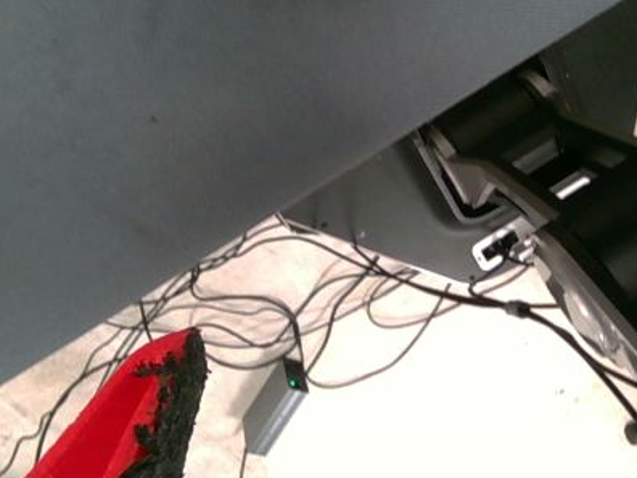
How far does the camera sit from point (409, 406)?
152.4 centimetres

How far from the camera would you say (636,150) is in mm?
533

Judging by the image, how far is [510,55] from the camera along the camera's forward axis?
171 mm

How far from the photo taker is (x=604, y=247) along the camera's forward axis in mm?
430

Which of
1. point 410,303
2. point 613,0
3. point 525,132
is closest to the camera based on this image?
point 613,0

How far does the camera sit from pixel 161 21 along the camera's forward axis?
0.150 meters

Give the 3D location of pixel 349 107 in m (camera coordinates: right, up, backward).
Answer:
(0.009, 0.036, -0.170)

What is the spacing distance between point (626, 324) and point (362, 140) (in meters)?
0.293

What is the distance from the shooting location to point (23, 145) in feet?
0.523

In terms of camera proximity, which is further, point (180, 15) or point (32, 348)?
point (32, 348)

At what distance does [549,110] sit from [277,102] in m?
0.657

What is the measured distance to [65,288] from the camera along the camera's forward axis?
184 mm

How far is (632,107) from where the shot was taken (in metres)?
0.870

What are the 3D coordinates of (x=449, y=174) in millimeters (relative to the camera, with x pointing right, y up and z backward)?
(172, 84, -806)

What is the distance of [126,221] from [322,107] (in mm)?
62

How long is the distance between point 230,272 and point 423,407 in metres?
0.625

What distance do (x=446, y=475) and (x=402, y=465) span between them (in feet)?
0.481

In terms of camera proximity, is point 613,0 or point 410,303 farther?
point 410,303

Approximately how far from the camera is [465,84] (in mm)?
173

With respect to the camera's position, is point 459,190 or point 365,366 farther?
point 365,366

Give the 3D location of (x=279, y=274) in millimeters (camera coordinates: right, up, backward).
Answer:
(-76, -70, -1267)

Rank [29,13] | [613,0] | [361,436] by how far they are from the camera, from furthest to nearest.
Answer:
[361,436], [613,0], [29,13]

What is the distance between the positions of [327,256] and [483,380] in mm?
562
